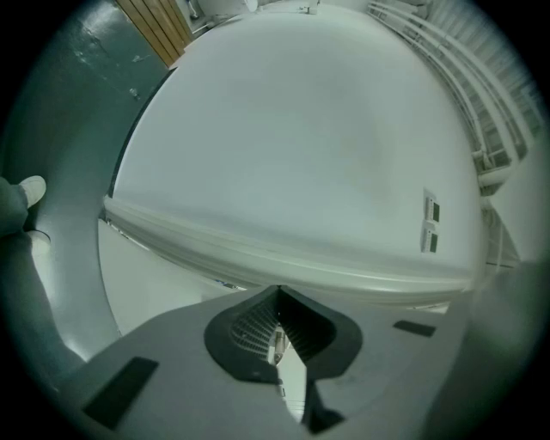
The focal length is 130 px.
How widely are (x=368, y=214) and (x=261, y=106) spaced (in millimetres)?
475

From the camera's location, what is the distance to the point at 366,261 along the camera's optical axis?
31.0 centimetres

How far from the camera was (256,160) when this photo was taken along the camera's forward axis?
1.118 feet

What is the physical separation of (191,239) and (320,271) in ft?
1.194

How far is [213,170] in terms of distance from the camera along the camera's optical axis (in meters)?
0.350

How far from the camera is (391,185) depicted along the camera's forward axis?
1.040 ft

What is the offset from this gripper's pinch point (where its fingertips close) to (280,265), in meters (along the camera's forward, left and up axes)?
(0.205, -0.009, -0.057)

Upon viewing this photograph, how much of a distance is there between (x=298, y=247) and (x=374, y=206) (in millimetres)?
252

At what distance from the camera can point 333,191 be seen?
12.83 inches

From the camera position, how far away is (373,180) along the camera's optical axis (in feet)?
1.048

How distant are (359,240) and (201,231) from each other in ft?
1.449

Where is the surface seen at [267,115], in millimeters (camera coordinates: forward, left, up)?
(342, 19, 334)

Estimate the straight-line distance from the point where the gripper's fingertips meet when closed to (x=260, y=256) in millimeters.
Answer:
216

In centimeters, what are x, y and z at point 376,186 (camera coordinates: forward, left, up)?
(31.9, -30.6, 10.2)

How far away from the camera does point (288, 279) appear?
31.2 cm

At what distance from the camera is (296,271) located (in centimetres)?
31.2

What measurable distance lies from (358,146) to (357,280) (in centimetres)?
39.4

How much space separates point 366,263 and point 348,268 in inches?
2.43

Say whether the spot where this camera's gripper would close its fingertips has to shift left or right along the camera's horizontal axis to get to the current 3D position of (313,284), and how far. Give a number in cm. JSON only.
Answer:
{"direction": "right", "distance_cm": 9.4}

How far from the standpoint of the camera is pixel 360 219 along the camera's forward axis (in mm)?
320

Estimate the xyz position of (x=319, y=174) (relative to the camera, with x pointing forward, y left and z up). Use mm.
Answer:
(329, -123, 126)

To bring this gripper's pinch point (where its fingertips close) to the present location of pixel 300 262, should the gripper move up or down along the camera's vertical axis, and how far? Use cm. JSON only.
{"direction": "down", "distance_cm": 5.1}
